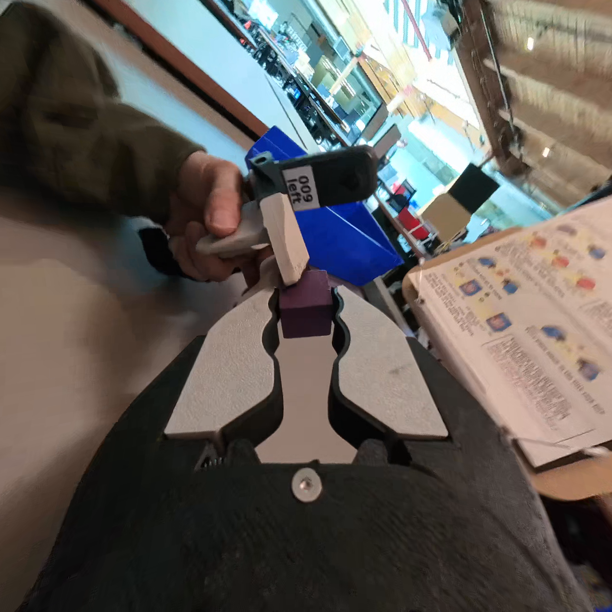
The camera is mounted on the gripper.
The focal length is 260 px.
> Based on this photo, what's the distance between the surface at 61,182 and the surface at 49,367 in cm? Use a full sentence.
As the crow flies, the surface at 61,182 to the surface at 49,367 is 13.0 cm.
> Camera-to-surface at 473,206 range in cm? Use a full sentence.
From the lens, the surface at 473,206 is about 170.9 cm away.
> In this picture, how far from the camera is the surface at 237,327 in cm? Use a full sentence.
The camera is separated from the surface at 237,327 by 9.7 cm.
